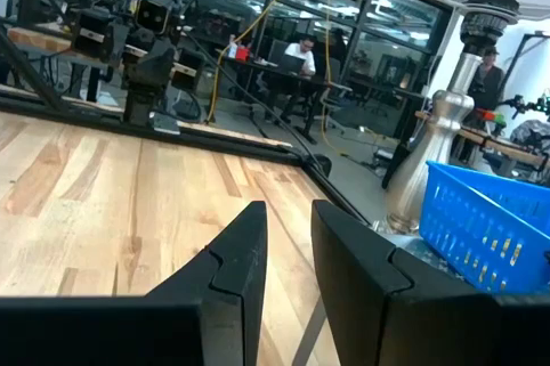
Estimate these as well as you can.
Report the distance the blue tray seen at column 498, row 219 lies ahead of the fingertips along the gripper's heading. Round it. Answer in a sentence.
The forward distance from the fingertips along the gripper's pointing direction to the blue tray is 0.10 m.
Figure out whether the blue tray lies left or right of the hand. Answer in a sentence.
The lateral correction needed for the blue tray is to the right.
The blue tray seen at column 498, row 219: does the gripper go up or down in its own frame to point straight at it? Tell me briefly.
The gripper should go down.
